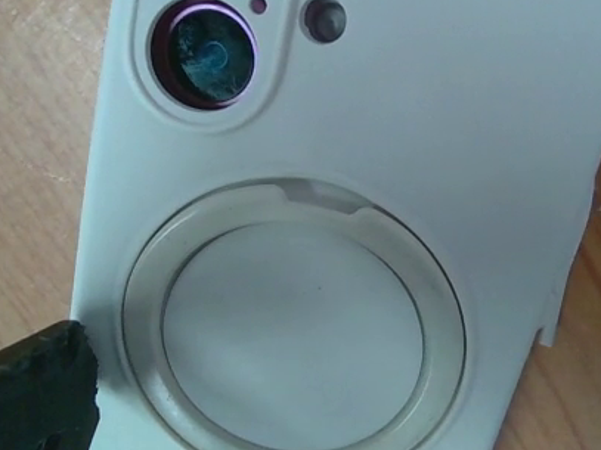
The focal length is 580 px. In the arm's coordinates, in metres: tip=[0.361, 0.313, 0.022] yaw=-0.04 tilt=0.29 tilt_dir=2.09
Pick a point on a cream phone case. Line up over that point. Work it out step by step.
Cream phone case: pixel (325, 260)
Spot straight below the gripper: (377, 351)
Offset right in the picture: about -0.008 m
Offset up in the picture: about 0.017 m
Picture right, in the arm's axes = (cos(yaw), sin(yaw)) = (cos(-0.04), sin(-0.04)) = (0.999, -0.040)
Picture up, in the arm's axes = (-sin(yaw), cos(yaw)) = (0.040, 0.999)
Move = offset right * picture right + offset up * picture up = -0.008 * (0.999, -0.040) + 0.017 * (0.040, 0.999) = (-0.007, 0.017) m
Target = tip + move = (0.361, 0.313) + (-0.007, 0.017) = (0.354, 0.330) m
Length of the move = sqrt((-0.007)^2 + 0.017^2) = 0.018 m
Already lined up (within 0.02 m)? 0.018 < 0.02, so yes
